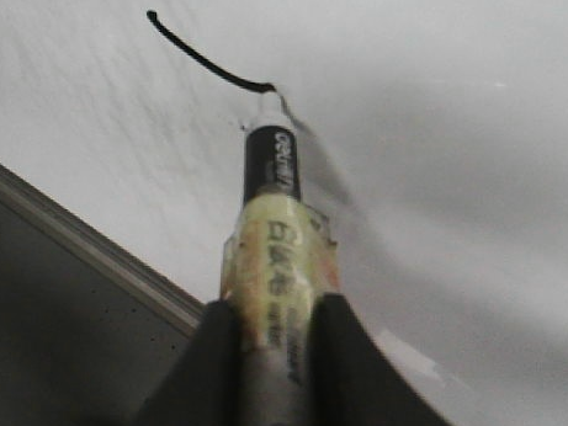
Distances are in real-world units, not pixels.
1. Calculate the distance from the spot at column 72, row 234 to the spot at column 567, row 133. Reply in plain English.
Measured point to point, the spot at column 72, row 234 and the spot at column 567, row 133 are 20.9 cm apart.
2. Calculate the distance from the spot at column 65, row 344 to the spot at column 84, row 243. Reply in plain English.
Measured point to point, the spot at column 65, row 344 and the spot at column 84, row 243 are 99.0 cm apart.
3. Calculate the distance from the spot at column 561, row 38 to the spot at column 460, row 60. Reply in plain English.
Measured point to point, the spot at column 561, row 38 and the spot at column 460, row 60 are 2.3 cm apart.
4. Depth to the spot at column 460, row 60, please. Reply in plain English.
The z-distance from the camera to the spot at column 460, row 60 is 14.8 cm.
5. I'd like the distance from the camera to the spot at column 84, row 243. Reply in plain English.
The camera sees the spot at column 84, row 243 at a depth of 27.0 cm.
6. How far into the scene is the spot at column 323, row 0, counting from the camera? Reply in plain English.
The picture puts the spot at column 323, row 0 at a depth of 15.8 cm.
